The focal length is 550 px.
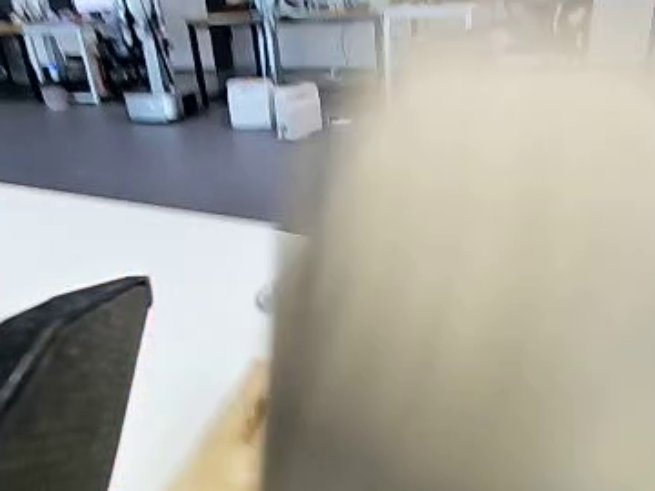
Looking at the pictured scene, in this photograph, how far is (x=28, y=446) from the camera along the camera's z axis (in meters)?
0.063

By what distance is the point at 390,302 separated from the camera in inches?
2.47

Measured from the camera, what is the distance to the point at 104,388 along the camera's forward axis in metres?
0.082

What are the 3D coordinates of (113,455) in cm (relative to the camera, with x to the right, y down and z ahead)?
(-3.2, 3.2, 8.5)

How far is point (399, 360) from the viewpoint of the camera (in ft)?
0.202

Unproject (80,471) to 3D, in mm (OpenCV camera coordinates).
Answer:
(-33, 30, 74)

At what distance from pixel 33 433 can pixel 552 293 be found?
60 mm

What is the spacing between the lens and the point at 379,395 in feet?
0.205

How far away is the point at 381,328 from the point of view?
0.063 meters

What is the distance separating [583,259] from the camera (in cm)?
6.1

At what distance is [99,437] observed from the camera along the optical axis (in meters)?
0.079

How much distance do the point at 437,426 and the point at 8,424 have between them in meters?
0.046

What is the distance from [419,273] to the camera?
62 millimetres

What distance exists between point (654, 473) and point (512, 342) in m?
0.019

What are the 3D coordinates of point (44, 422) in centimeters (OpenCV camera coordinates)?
(-3.4, 2.1, 6.6)

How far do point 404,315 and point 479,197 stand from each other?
0.053 feet
